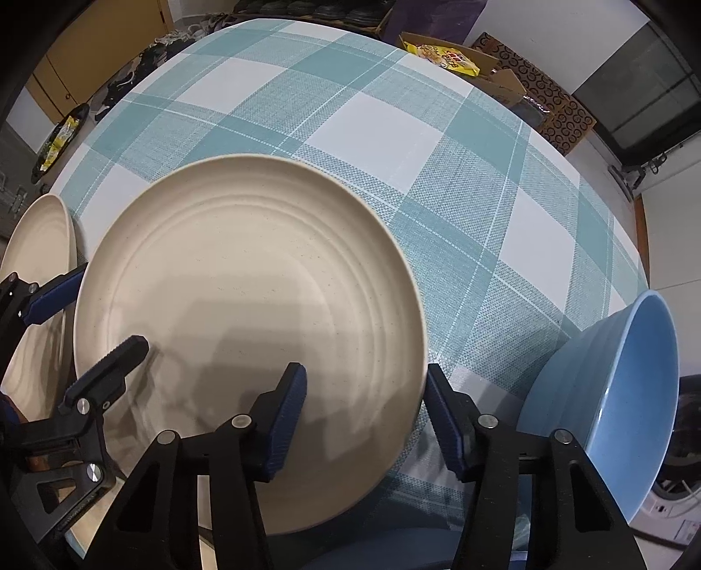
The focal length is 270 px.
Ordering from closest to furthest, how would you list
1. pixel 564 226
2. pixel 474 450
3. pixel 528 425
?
pixel 474 450 → pixel 528 425 → pixel 564 226

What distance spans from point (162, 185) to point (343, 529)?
0.752ft

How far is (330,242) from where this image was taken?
13.5 cm

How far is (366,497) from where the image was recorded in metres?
0.129

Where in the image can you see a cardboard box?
(501,87)

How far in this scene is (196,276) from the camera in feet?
0.418

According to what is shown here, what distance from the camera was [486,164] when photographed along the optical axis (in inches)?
6.93

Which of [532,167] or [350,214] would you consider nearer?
[350,214]

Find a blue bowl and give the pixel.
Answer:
[622, 394]

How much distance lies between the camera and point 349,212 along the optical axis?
12.8cm

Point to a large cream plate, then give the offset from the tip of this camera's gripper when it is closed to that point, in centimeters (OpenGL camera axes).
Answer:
[245,316], offset (-6.2, 3.0, -0.1)

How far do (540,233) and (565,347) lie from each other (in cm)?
9.9

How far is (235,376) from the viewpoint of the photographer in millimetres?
124

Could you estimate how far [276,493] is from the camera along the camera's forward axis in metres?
0.109

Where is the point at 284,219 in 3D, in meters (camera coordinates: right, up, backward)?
(-0.042, 0.045, -0.135)

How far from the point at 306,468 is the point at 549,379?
0.134 meters

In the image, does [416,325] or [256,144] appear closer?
[416,325]

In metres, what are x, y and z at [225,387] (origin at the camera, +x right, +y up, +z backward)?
(-0.071, -0.043, -0.122)

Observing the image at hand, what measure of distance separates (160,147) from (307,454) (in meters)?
0.235

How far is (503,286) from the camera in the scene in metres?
0.162
